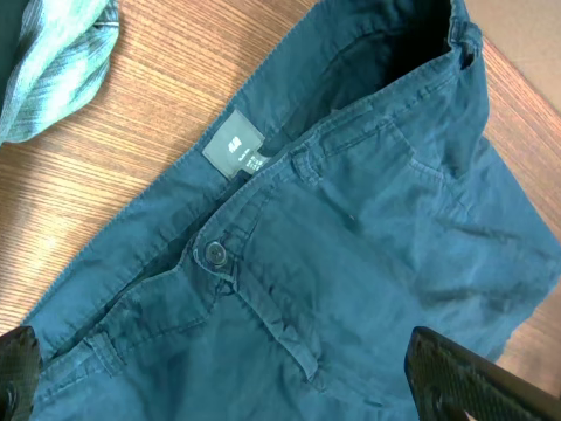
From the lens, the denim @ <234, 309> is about 9.9 inches away.
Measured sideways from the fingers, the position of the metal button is 0.2 inches to the left.
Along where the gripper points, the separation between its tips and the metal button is 5.3 inches.
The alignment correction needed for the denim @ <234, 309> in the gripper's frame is 0.2 inches to the right and 3.8 inches down.
